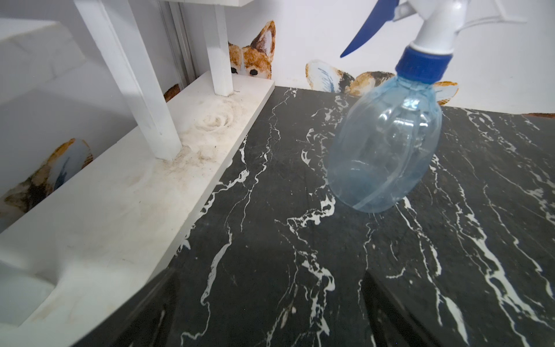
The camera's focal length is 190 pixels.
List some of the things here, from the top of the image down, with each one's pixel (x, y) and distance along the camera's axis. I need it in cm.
1. clear blue spray bottle: [386, 143]; 15.4 cm
2. white wooden shelf: [101, 236]; 17.3 cm

